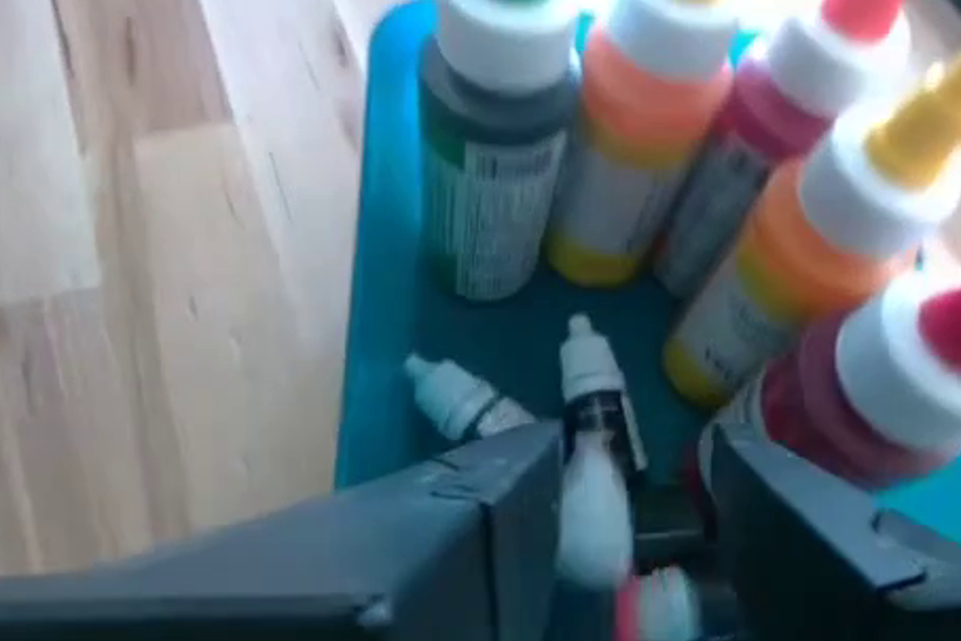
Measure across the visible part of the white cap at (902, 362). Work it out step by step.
True size ≈ 2.9 cm
Edge pixels: (864, 305), (960, 447)
Apparent size = √((960 − 864)² + (447 − 305)²) = 171 px
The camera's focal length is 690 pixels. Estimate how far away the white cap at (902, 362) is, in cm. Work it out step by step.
Distance from the camera = focal length × true size / apparent size = 690 × 2.9 / 171 = 11.7 cm
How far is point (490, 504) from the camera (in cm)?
6.7
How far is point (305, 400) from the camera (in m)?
0.186
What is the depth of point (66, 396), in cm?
17.5
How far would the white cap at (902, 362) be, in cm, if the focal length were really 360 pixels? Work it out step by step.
Distance from the camera = focal length × true size / apparent size = 360 × 2.9 / 171 = 6.1 cm
